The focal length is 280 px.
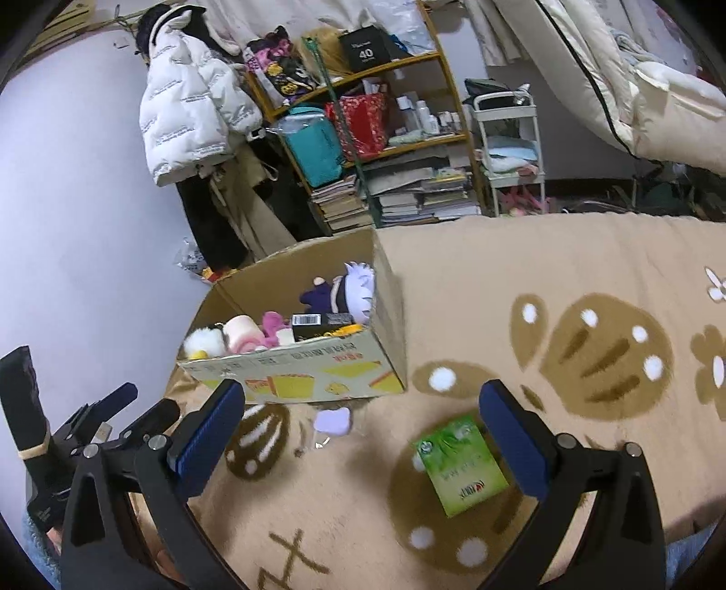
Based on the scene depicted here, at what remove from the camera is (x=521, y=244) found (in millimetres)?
358

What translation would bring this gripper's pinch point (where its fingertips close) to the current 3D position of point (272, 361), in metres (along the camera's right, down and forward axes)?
(-0.079, 0.016, 0.104)

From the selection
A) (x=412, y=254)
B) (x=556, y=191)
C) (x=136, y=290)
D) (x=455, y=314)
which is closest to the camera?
(x=455, y=314)

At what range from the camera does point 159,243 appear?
3.306 feet

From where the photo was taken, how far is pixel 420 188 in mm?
1021

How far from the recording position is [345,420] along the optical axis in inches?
10.41

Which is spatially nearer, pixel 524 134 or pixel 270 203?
pixel 524 134

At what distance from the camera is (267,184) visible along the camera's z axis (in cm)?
109.6

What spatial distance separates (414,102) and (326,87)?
33.1 centimetres

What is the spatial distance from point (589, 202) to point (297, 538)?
1352 mm

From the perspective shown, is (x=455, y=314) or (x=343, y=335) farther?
(x=455, y=314)

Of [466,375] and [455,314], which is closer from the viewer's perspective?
[466,375]

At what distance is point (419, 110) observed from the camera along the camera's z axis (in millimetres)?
863

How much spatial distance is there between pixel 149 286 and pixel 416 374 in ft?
4.005

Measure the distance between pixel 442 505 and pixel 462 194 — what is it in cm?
106.9

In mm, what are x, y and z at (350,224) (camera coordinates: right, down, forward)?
(-48, -331, 1170)

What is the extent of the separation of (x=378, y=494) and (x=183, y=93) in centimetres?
110.1

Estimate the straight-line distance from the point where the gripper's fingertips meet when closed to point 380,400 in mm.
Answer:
162

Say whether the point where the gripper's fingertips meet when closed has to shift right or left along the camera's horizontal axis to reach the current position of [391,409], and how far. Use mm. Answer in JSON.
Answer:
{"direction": "right", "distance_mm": 29}

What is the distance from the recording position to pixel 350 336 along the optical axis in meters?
0.203

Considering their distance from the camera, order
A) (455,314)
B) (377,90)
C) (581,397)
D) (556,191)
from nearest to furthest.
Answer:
(581,397), (455,314), (377,90), (556,191)

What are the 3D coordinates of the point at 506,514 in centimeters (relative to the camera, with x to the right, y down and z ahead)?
(11.7, 17.2, 15.5)

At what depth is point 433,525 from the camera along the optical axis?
173mm

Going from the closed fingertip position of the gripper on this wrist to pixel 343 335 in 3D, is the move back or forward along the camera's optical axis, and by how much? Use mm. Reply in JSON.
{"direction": "forward", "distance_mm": 76}

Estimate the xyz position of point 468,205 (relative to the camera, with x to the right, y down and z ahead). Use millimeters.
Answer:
(427, -386, 1024)

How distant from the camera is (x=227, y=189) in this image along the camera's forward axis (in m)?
0.971

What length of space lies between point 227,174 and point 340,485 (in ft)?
3.679
